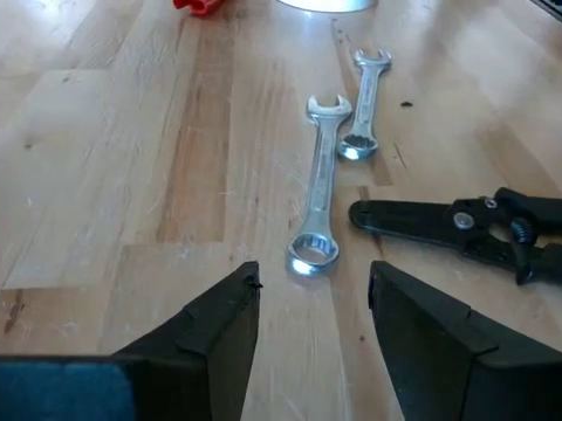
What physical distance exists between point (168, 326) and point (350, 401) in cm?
8.3

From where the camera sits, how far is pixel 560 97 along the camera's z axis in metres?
0.27

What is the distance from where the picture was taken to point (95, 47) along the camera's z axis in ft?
0.97

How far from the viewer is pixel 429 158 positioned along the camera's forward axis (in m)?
0.21

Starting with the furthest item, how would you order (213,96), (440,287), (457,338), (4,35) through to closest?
1. (4,35)
2. (213,96)
3. (440,287)
4. (457,338)

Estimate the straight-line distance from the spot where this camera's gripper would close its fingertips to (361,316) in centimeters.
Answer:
4.6

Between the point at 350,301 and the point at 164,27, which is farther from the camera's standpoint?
the point at 164,27

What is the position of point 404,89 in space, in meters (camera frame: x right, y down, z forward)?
(0.087, -0.086, 0.266)

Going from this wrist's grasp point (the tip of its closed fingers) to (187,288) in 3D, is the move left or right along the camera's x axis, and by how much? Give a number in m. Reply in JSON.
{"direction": "left", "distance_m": 0.049}

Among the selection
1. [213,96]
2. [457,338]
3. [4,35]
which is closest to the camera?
[457,338]

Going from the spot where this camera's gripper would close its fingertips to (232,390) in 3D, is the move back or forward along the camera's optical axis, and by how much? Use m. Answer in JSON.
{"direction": "back", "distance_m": 0.037}

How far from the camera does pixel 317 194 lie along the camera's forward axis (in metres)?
0.19

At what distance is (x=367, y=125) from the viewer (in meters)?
0.23

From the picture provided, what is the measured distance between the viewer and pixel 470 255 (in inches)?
6.29

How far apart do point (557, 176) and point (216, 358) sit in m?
0.22

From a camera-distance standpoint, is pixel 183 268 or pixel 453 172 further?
pixel 453 172

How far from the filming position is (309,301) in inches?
5.88

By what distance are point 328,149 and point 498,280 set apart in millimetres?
107

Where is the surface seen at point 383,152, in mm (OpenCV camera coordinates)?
(59, -33, 216)

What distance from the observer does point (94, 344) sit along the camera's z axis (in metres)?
0.14

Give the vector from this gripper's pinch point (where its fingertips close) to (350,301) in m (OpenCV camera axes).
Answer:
(0.016, 0.016, 0.041)

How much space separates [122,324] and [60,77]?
204 mm

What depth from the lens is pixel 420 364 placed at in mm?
76

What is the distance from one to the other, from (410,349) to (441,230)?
97mm

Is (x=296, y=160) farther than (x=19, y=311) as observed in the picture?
Yes

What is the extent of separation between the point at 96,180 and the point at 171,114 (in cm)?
6.7

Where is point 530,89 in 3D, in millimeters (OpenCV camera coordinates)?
(183, -89, 274)
